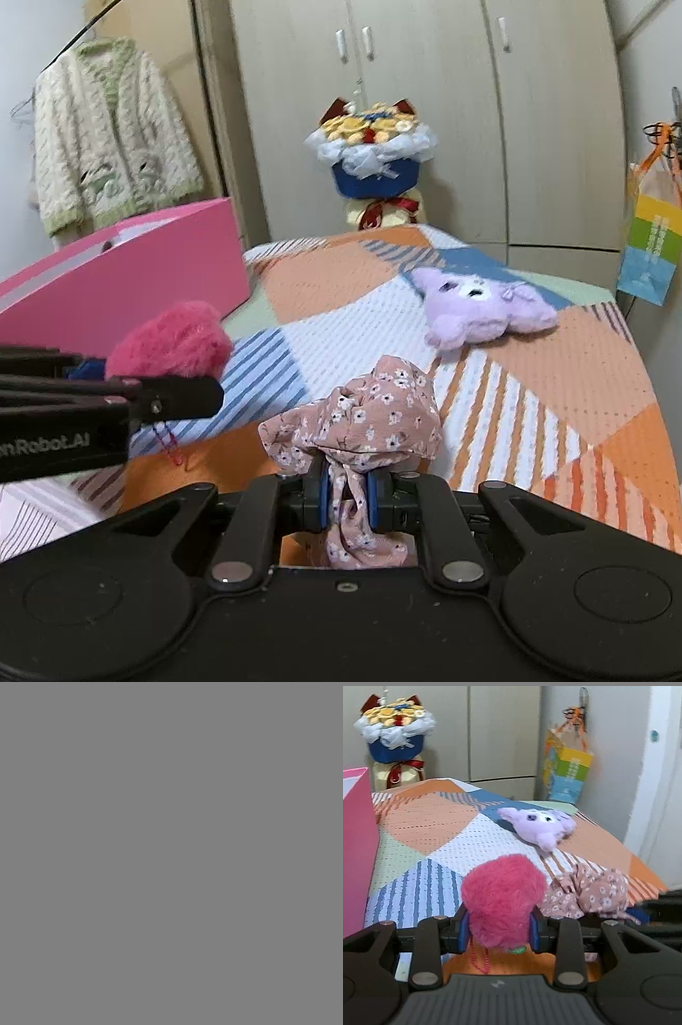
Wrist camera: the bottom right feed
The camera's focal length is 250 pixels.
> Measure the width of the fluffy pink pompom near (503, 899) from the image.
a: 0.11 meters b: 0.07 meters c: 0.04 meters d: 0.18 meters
c
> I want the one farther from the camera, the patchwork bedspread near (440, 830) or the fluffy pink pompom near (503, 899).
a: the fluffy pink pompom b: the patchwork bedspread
b
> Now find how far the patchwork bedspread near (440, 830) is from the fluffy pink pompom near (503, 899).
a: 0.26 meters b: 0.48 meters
a
